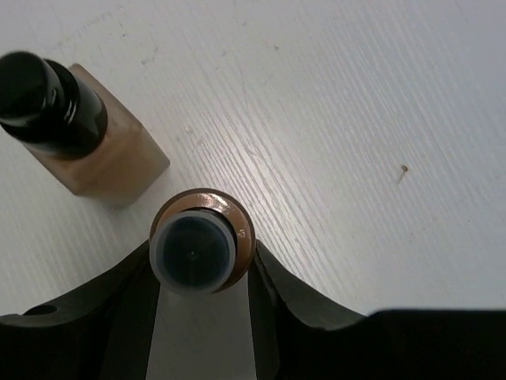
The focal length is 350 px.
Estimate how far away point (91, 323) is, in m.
0.072
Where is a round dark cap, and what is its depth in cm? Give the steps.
Pixel: (192, 247)
Opposite edges: (150, 252), (235, 252)
Size in the image = 235 - 150 = 85 px
True size ≈ 2.6 cm
Depth = focal length × true size / size in the image = 350 × 2.6 / 85 = 10.7 cm
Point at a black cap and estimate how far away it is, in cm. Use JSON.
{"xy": [41, 104], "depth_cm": 7.6}
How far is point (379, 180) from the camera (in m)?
0.172
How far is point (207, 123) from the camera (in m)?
0.174
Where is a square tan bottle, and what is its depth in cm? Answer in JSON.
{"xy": [77, 129], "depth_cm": 8.7}
